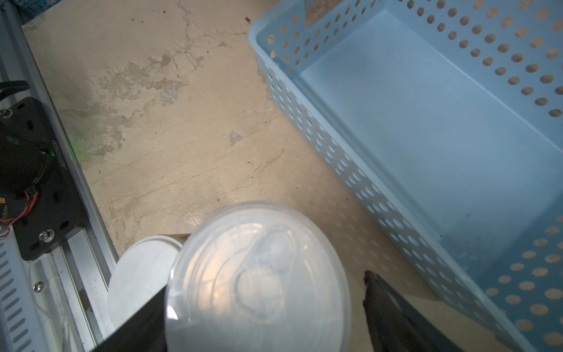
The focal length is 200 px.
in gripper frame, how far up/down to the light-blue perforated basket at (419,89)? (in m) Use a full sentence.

The up/down move of the end effector in its own frame that lines it up with the light-blue perforated basket at (419,89) is 0.067 meters up.

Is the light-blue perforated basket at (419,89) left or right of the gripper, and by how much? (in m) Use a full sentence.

In the left-right direction, the light-blue perforated basket at (419,89) is displaced from the claw by 0.166 meters right.

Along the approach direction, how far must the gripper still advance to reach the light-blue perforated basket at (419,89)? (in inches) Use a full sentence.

Measured along the approach axis, the fingertips are short of the light-blue perforated basket at (419,89) by 7.5 inches.

